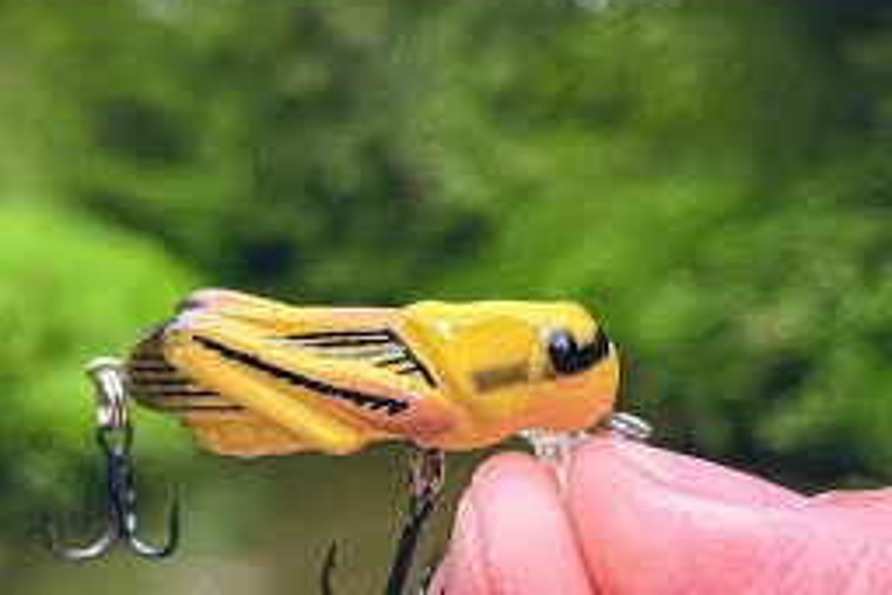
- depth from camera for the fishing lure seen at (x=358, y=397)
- Around 93 millimeters
